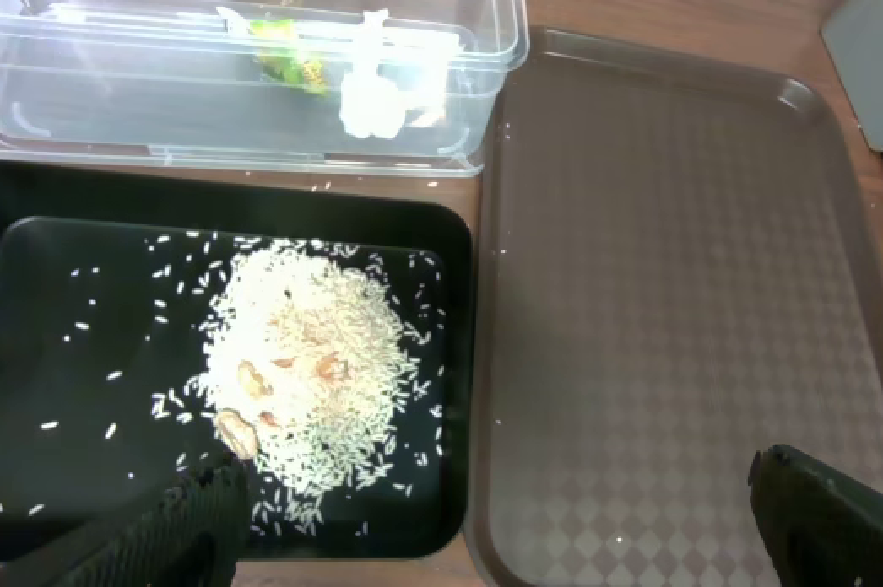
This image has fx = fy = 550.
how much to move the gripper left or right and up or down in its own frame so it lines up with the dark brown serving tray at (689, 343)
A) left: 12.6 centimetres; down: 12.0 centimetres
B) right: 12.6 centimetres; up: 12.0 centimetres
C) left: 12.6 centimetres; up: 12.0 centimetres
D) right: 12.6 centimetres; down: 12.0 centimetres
D) right: 12.6 centimetres; down: 12.0 centimetres

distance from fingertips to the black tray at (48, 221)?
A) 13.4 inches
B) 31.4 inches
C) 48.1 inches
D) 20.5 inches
A) 13.4 inches

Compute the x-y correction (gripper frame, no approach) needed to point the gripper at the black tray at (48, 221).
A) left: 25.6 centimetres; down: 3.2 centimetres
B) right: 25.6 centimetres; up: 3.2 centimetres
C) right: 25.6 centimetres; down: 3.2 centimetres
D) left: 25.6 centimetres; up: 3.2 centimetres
A) left: 25.6 centimetres; down: 3.2 centimetres

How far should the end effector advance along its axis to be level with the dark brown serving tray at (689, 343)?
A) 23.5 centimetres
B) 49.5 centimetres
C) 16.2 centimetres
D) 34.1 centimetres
A) 23.5 centimetres

